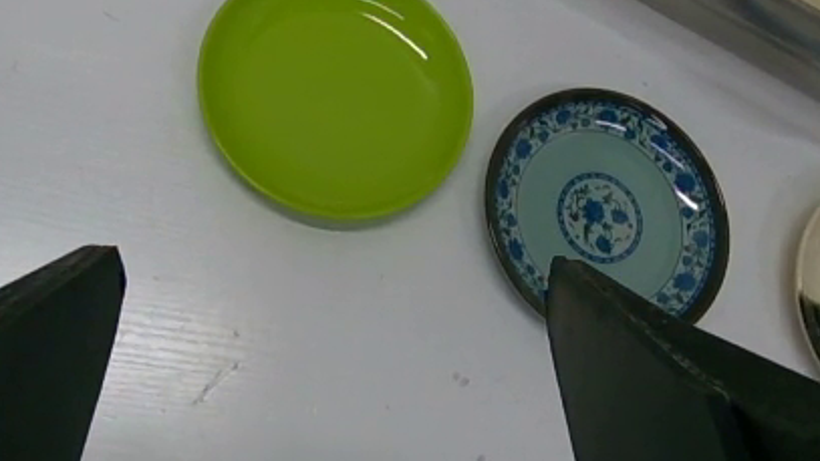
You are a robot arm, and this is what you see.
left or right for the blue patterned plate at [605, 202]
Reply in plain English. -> It's right for the blue patterned plate at [605, 202].
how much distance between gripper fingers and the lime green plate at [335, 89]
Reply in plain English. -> The lime green plate at [335, 89] is 29 cm away.
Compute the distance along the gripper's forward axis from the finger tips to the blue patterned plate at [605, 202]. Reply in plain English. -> The blue patterned plate at [605, 202] is 20 cm ahead.
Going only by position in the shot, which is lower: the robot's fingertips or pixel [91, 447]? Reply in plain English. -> In the shot, pixel [91, 447] appears lower than the robot's fingertips.
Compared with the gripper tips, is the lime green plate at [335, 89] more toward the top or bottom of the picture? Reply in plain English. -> The lime green plate at [335, 89] is closer to the top edge than the gripper tips.
